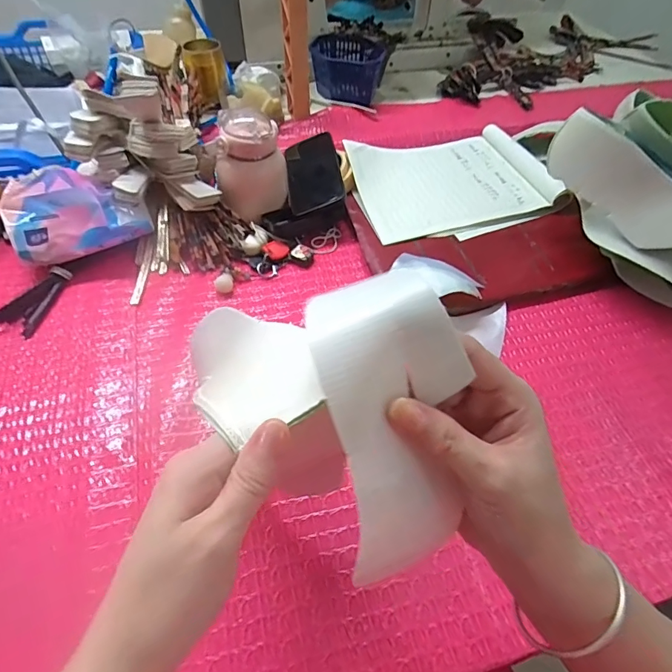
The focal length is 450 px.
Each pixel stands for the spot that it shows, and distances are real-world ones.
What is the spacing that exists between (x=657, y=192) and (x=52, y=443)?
0.66 metres

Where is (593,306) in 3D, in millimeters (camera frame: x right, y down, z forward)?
(322, -37, 562)

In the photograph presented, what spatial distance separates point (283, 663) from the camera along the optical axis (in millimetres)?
328

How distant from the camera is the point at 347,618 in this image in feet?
1.13

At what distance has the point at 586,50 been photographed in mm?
992

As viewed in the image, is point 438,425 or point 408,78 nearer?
point 438,425

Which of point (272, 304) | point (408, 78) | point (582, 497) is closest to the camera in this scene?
point (582, 497)

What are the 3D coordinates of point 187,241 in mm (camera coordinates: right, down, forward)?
(-190, -121, 576)

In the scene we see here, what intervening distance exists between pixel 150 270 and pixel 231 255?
0.10 meters

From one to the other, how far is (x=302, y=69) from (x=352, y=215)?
24.8cm

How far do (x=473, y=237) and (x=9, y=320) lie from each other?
570 millimetres

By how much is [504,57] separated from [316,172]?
513 mm

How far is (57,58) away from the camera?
93.5 centimetres

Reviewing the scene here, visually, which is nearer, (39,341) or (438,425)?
(438,425)

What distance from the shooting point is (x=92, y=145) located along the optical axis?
537 mm

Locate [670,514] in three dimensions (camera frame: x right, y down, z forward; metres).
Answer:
(0.297, 0.159, 0.399)

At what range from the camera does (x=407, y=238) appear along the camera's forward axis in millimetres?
589

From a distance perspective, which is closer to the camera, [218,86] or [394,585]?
[394,585]

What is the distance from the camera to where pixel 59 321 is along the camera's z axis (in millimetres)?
510

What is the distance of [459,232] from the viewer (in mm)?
602

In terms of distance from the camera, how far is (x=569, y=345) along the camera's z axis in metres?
0.52

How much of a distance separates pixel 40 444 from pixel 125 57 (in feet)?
1.95

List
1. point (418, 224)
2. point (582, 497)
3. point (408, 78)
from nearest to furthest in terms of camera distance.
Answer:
point (582, 497) < point (418, 224) < point (408, 78)
